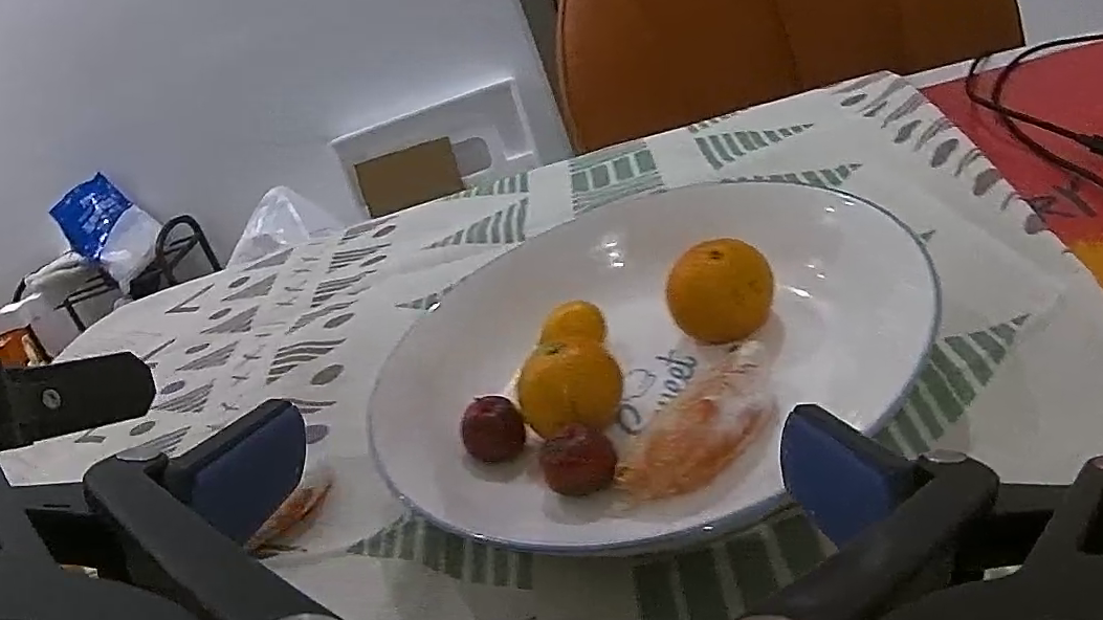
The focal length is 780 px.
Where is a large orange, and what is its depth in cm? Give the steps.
Pixel: (720, 288)
Opposite edges: (665, 291), (773, 291)
Size in pixels = 773 - 665 = 108 px
Physical size ≈ 4.2 cm
Depth = focal length * physical size / size in pixels = 780 * 4.2 / 108 = 30.3 cm
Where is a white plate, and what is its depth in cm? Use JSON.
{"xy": [851, 244], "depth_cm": 28.5}
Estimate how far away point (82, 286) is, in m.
1.90
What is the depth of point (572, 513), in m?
0.24
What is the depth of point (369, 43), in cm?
175.8
